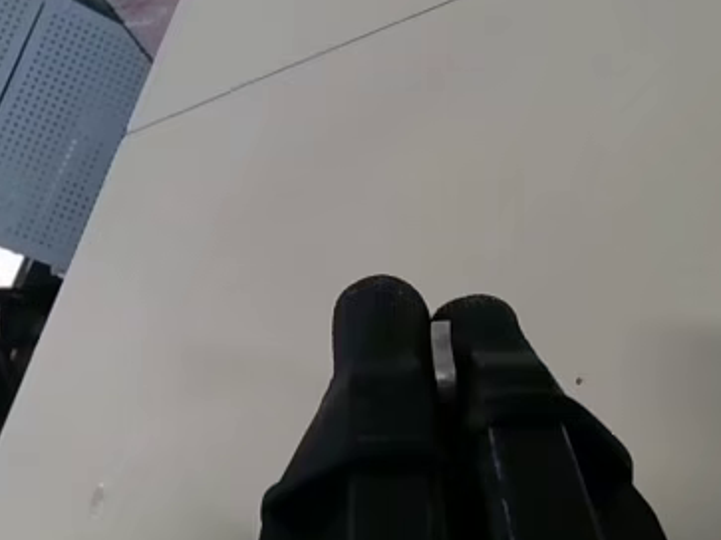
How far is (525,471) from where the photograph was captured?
0.07 m

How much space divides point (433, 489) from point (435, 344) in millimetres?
25

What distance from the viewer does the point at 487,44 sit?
0.774ft

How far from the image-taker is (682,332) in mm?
142

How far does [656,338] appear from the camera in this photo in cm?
14.6

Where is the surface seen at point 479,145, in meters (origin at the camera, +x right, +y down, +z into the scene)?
(0.033, -0.034, 0.219)

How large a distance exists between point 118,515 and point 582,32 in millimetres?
269

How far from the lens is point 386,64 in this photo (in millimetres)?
287

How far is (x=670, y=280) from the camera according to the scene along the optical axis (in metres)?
0.15

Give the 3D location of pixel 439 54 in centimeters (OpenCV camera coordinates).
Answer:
(2.6, -7.0, 25.8)

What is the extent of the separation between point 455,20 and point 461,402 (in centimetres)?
20.5

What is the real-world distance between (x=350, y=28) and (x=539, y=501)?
294 millimetres

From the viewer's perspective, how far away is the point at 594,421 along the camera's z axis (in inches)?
2.83

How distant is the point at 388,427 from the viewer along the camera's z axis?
6.7 centimetres

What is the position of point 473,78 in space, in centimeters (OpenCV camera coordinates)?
(3.4, -5.7, 23.5)

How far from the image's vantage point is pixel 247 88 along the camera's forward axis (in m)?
0.42
